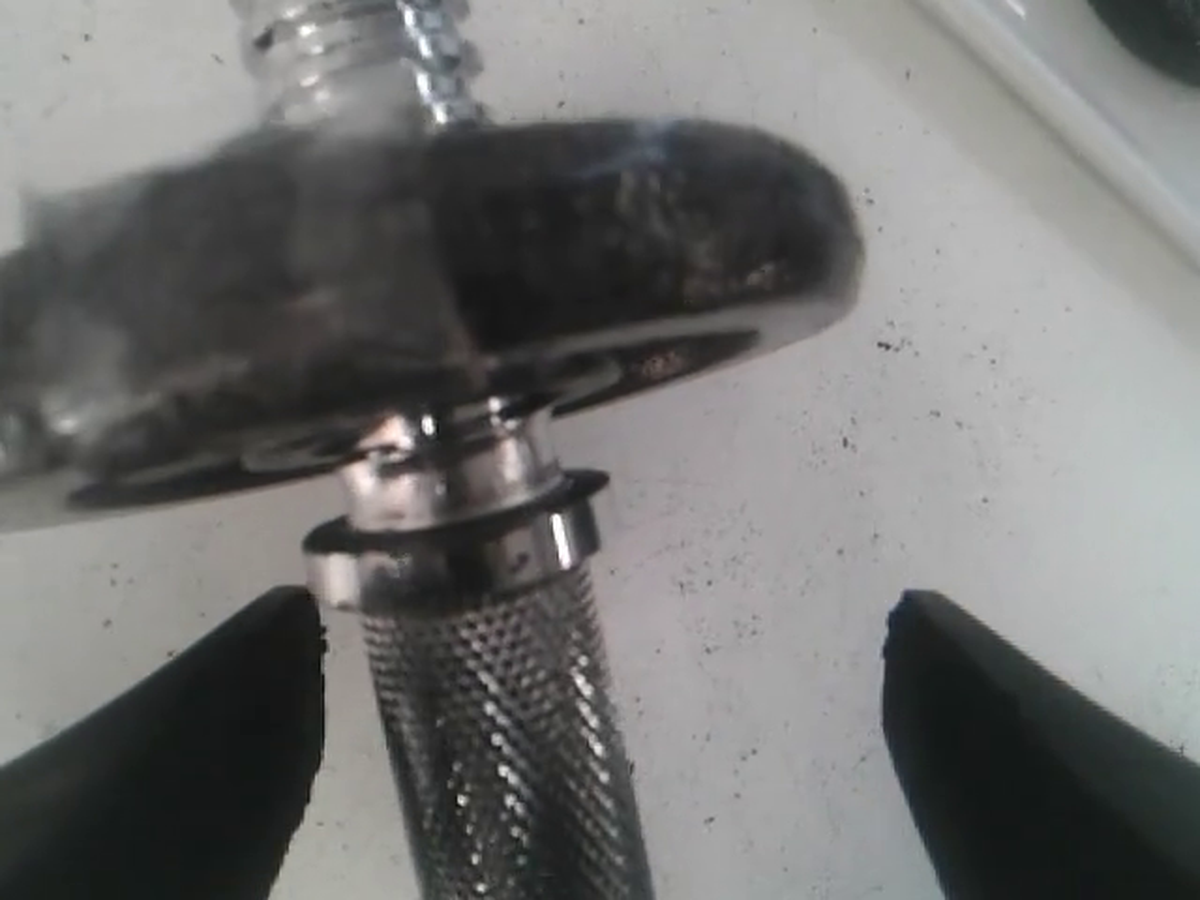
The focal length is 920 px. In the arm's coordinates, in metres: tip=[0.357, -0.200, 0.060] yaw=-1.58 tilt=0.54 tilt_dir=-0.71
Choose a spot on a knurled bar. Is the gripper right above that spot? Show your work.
Knurled bar: at (509, 752)
Where the gripper would land: (529, 609)
Offset right in the image ≈ -0.022 m
Offset up in the image ≈ -0.001 m
Image right, in the arm's axes = (cos(yaw), sin(yaw)) = (cos(-1.58), sin(-1.58)) = (-0.009, -1.000)
Image up, in the arm's axes = (-sin(yaw), cos(yaw)) = (1.000, -0.009)
Move = offset right × image right + offset up × image up = -0.022 × (-0.009, -1.000) + (-0.001) × (1.000, -0.009) = (-0.001, 0.022) m
Goal = tip + move = (0.357, -0.200) + (-0.001, 0.022) = (0.356, -0.178) m
Distance to move = √((-0.001)² + 0.022²) = 0.022 m
Lined up (within 0.02 m)? 0.022 ≥ 0.02, so no
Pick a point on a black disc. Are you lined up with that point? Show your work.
Black disc: at (565, 225)
Where the gripper would land: (529, 609)
Offset right in the image ≈ -0.027 m, after correcting for the viewing angle (in raw pixels, the point is right of the landing spot)
Offset up in the image ≈ 0.040 m
Image right, in the arm's axes = (cos(yaw), sin(yaw)) = (cos(-1.58), sin(-1.58)) = (-0.009, -1.000)
Image up, in the arm's axes = (-sin(yaw), cos(yaw)) = (1.000, -0.009)
Move = offset right × image right + offset up × image up = -0.027 × (-0.009, -1.000) + 0.040 × (1.000, -0.009) = (0.040, 0.027) m
Goal = tip + move = (0.357, -0.200) + (0.040, 0.027) = (0.397, -0.173) m
Distance to move = √(0.040² + 0.027²) = 0.048 m
Lined up (within 0.02 m)? 0.048 ≥ 0.02, so no
